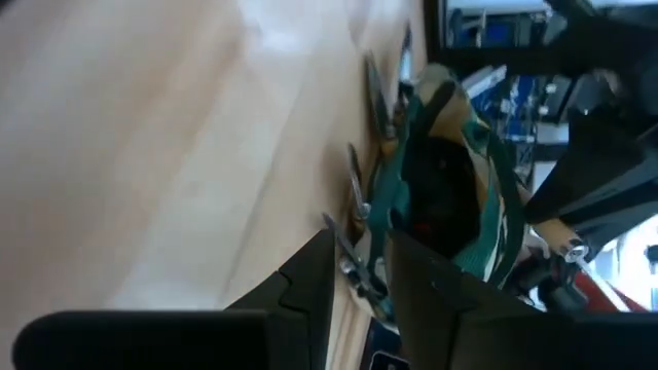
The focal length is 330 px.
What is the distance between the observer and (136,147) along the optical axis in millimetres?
92

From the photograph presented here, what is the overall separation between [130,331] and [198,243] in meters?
0.09

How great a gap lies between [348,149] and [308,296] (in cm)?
18.7

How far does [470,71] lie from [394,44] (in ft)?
0.82

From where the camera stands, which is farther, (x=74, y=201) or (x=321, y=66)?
(x=321, y=66)

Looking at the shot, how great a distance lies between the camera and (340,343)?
0.926ft

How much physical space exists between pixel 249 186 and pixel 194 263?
1.53 inches

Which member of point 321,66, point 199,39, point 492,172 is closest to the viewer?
point 199,39

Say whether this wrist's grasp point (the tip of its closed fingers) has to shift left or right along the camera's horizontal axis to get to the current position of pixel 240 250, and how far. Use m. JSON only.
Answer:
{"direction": "left", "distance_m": 0.049}

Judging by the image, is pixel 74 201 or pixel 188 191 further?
pixel 188 191

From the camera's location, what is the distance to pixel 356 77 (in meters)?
0.24

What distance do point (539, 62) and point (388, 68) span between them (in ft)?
0.96

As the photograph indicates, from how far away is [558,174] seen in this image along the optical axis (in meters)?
0.20

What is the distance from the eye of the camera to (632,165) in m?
0.18

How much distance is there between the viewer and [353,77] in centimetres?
23.7

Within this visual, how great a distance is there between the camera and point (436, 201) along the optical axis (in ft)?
0.79

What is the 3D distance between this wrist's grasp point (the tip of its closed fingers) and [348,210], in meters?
0.15

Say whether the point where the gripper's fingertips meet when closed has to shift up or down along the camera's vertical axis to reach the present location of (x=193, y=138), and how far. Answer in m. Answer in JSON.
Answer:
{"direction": "up", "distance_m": 0.036}

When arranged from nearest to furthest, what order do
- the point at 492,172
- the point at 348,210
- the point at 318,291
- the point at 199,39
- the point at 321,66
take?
the point at 318,291
the point at 199,39
the point at 321,66
the point at 492,172
the point at 348,210

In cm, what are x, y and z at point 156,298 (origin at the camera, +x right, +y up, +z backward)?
(-5.5, -3.5, -10.4)

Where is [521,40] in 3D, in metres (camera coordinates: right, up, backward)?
(0.273, 0.212, -0.472)

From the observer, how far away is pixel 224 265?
0.13 meters

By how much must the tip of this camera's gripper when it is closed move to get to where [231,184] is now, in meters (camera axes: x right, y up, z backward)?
(-0.049, 0.021, -0.021)

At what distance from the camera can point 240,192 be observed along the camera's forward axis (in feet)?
0.45

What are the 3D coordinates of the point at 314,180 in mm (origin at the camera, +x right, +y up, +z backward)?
(-10, 5, -199)

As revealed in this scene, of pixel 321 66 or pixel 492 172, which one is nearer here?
pixel 321 66
